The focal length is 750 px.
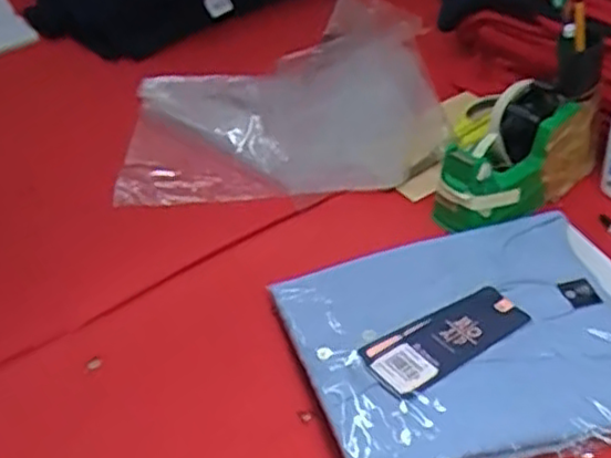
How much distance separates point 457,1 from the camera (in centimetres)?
83.2

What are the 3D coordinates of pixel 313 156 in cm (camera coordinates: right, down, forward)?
(0.8, -6.8, 70.9)

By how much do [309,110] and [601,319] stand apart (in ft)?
1.15

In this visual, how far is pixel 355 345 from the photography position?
52.0 cm

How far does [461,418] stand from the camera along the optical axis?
1.529ft

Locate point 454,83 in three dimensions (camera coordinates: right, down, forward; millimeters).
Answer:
(163, -159, 821)

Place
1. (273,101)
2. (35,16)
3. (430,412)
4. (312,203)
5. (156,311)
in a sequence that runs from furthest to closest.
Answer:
(35,16), (273,101), (312,203), (156,311), (430,412)

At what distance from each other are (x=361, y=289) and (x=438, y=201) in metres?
0.14

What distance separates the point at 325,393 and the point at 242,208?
237 mm

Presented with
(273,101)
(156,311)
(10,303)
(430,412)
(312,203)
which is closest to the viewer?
(430,412)

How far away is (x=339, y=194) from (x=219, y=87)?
0.23 meters

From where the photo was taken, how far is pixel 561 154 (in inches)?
25.68

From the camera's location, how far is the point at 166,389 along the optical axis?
23.29 inches

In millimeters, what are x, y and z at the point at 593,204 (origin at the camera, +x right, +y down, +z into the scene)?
(252, -22, 654)

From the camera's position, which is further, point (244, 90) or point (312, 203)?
point (244, 90)

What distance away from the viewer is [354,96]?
0.75 meters

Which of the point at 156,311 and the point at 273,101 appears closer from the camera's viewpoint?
the point at 156,311

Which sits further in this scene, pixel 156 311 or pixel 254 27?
pixel 254 27

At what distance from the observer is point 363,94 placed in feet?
2.46

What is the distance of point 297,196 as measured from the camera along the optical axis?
68.5cm

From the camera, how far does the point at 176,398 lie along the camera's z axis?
22.75 inches

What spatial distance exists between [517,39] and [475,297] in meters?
0.36
